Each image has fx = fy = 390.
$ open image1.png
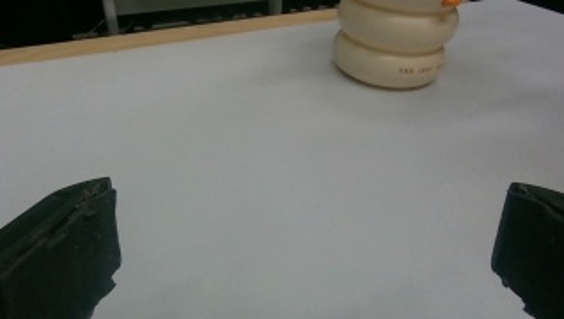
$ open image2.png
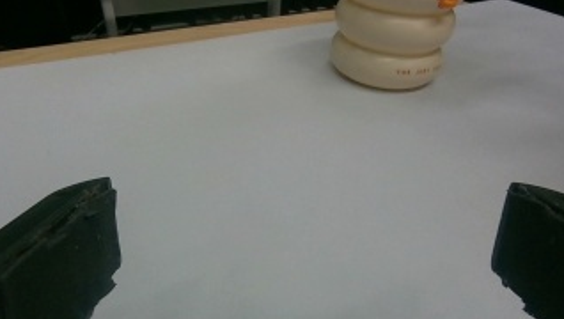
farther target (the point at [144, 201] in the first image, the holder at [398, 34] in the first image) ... holder at [398, 34] in the first image
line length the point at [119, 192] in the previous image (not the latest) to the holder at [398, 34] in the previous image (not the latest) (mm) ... 240
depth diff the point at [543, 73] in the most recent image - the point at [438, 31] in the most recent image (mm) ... 85
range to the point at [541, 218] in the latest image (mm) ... 76
